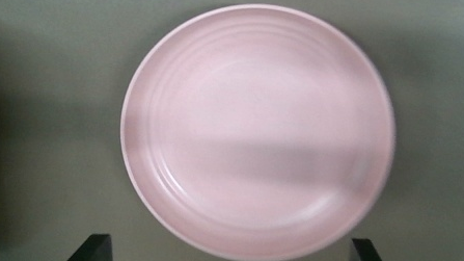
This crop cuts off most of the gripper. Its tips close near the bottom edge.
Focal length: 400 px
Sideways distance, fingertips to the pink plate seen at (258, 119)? Around 1.2 cm to the right.
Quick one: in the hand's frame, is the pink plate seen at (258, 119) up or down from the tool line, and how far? Shift 4.0 cm up.
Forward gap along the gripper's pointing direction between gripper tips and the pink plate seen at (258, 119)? Approx. 15.4 cm.
